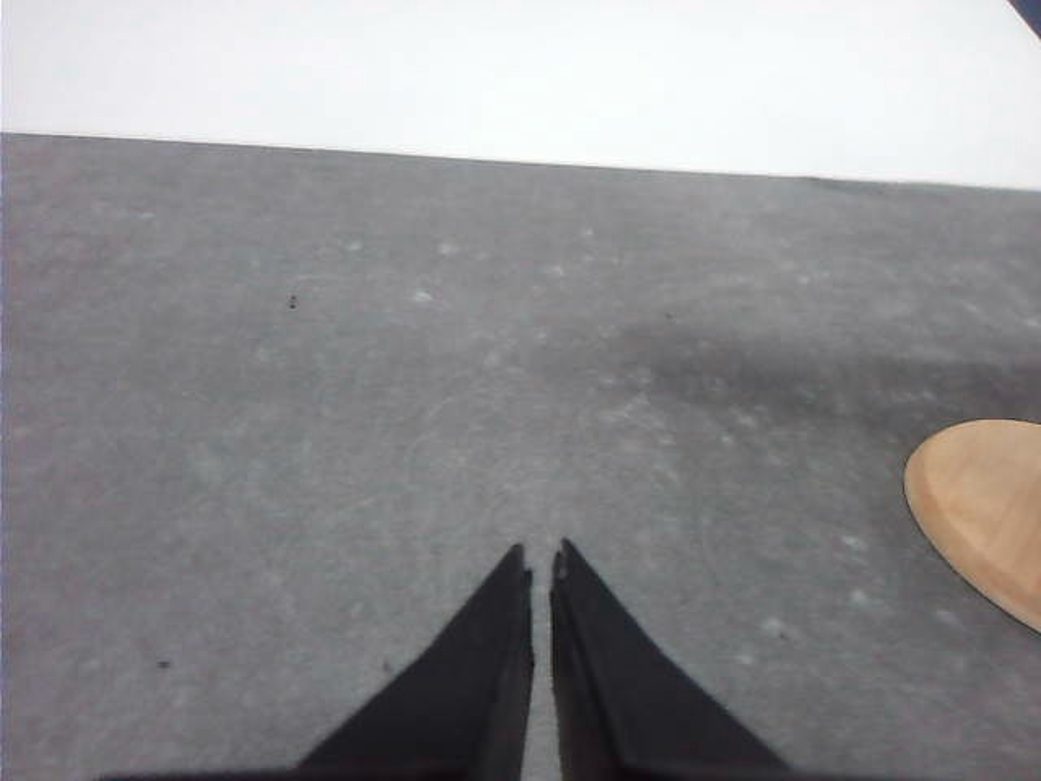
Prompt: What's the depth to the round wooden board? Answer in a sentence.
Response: It's about 0.349 m away.

